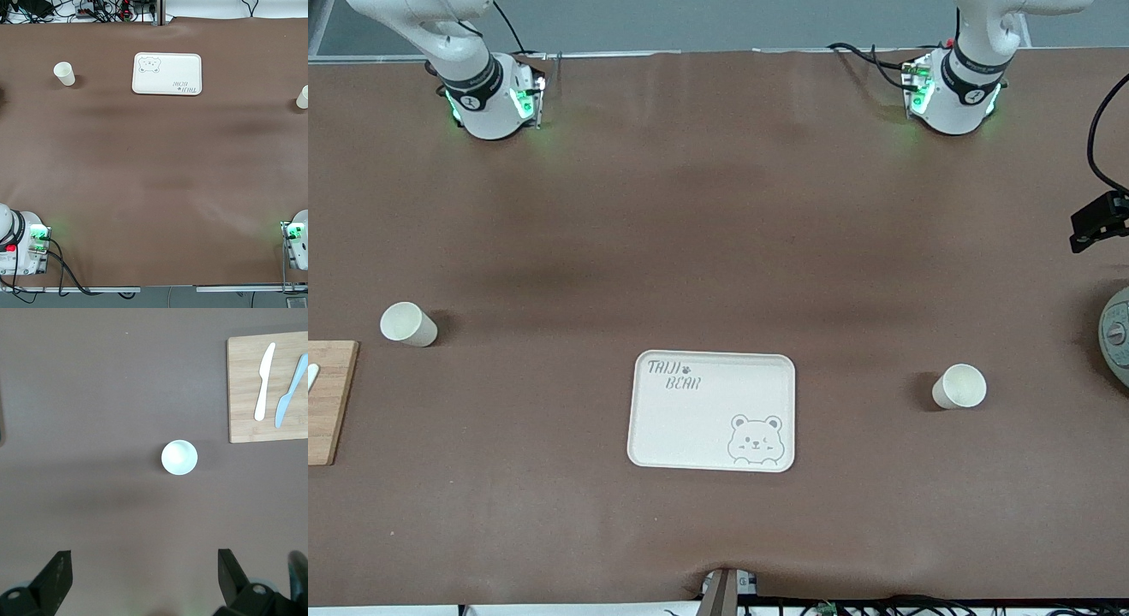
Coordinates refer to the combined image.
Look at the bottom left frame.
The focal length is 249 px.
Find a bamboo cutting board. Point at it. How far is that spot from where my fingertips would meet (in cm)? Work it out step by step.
Where the fingertips would meet: pixel (144, 553), depth: about 16.4 cm
Bamboo cutting board: pixel (243, 411), depth: about 57.8 cm
Ahead = object depth - fingertip depth = 57.8 - 16.4 = 41.4 cm
Right of the fingertips: about 20.3 cm
Down from the fingertips: about -18.1 cm
Straight-line distance = sqrt(ahead^2 + right^2 + down^2) = sqrt(41.4^2 + 20.3^2 + (-18.1)^2) = 49.5 cm
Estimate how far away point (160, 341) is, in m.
0.570
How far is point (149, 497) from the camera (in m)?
0.632
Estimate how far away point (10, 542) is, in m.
0.661
